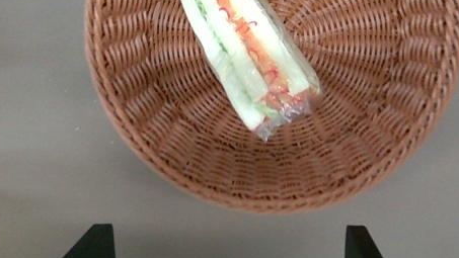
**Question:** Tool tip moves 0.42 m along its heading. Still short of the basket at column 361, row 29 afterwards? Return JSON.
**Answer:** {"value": false}

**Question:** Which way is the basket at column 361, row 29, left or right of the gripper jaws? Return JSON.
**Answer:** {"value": "right"}

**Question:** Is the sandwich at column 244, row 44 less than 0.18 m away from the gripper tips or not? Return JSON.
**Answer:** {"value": true}

